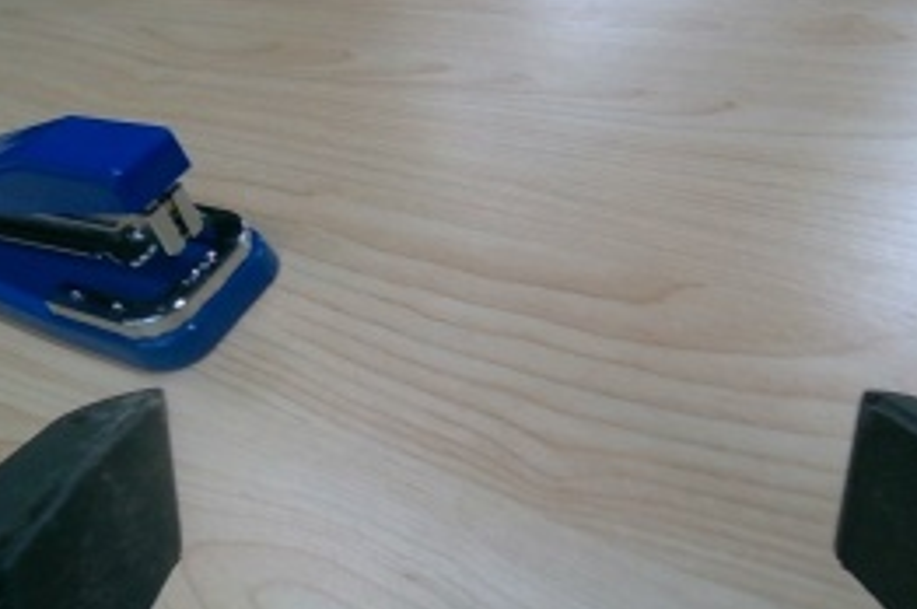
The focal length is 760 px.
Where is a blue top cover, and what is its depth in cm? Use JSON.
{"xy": [78, 166], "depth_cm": 20.2}
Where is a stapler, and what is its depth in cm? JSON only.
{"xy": [68, 239], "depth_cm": 22.9}
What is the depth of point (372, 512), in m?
0.18
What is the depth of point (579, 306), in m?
0.21
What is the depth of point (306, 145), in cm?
29.4
